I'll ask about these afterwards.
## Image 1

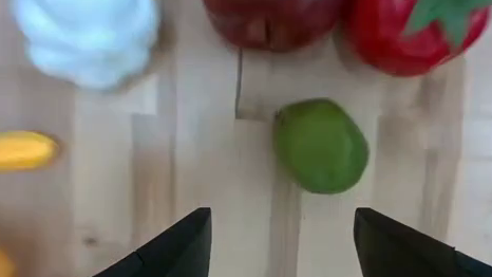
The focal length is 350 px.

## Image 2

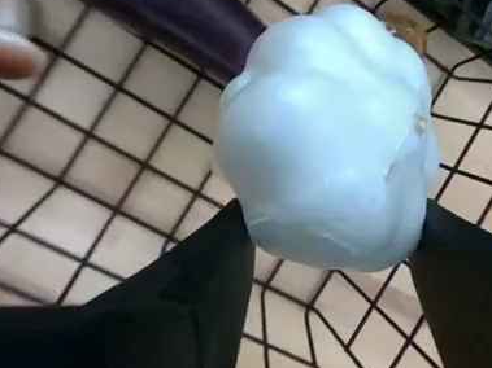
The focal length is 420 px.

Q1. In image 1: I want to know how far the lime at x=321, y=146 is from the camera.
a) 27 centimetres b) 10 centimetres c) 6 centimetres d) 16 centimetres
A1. d

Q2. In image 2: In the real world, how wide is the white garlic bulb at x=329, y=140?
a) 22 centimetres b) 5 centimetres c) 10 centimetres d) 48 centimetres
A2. b

